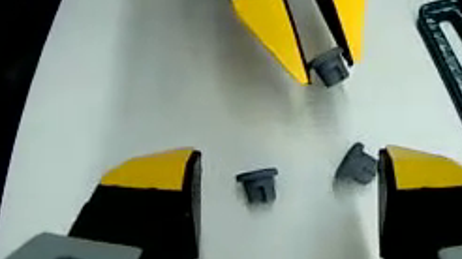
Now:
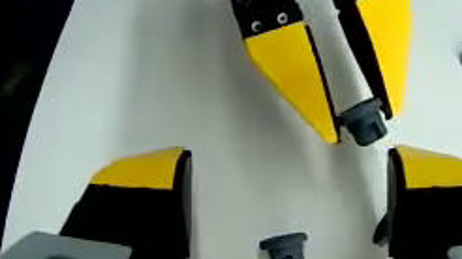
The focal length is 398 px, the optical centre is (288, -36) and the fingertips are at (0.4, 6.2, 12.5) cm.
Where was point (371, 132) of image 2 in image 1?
[335, 74]
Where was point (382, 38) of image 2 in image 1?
out of view
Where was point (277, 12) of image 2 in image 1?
out of view
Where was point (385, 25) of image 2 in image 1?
out of view
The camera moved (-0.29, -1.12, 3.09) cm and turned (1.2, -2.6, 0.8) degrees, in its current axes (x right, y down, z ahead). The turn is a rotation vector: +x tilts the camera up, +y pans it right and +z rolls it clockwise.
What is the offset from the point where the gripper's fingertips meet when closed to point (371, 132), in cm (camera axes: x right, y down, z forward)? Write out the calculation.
Match in image 1: (335, 74)
Lens distortion: too large to triangulate
Estimated depth ≈ 13.1 cm
Right of the camera ≈ 3.0 cm
Down from the camera ≈ 6.0 cm
Offset = (right, down, depth) − fingertips = (3.0, 6.0, 13.1) − (0.4, 6.2, 12.5) = (2.6, -0.2, 0.6) cm
Would closing now pinch that exact spot? maybe
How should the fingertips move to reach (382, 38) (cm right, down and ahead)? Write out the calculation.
Match in image 1: out of view, so can't triangulate
Estimated depth ≈ 13.7 cm
Right of the camera = (x − centre x) × depth ÷ focal length = (382 − 288) × 13.7 ÷ 398 = 3.2 cm
Down from the camera = (y − centre y) × depth ÷ focal length = (38 − (-36)) × 13.7 ÷ 398 = 2.5 cm
Offset = (right, down, depth) − fingertips = (3.2, 2.5, 13.7) − (0.4, 6.2, 12.5) = (2.8, -3.7, 1.2) cm
Would closing now pinch that exact spot? no
